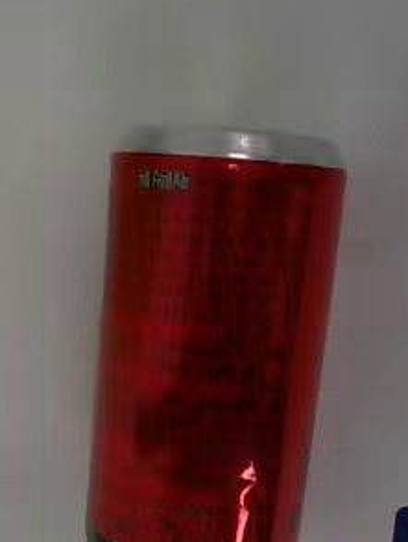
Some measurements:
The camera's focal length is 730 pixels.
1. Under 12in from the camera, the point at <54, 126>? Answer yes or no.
yes
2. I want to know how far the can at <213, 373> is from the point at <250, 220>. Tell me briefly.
Roughly 1.3in in a straight line.
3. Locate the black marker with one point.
I don't see a black marker.
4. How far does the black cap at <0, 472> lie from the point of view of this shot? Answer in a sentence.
This photo doesn't show any black cap.
